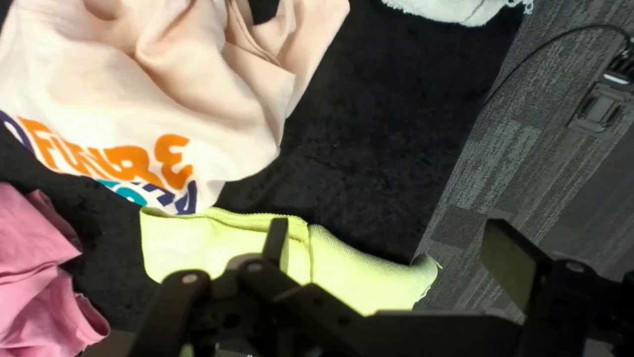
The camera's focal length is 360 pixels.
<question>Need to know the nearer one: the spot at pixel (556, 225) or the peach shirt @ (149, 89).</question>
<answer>The peach shirt @ (149, 89)</answer>
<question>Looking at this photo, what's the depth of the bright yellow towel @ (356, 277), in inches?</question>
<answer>12.9 inches</answer>
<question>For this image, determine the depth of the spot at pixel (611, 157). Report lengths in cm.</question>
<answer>123.9 centimeters</answer>
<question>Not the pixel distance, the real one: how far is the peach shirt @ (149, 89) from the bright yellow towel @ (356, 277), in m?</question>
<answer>0.228 meters</answer>
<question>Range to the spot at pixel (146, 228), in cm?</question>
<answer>31.1 centimeters</answer>
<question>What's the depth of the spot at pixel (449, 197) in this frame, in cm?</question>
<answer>134.8 centimeters</answer>
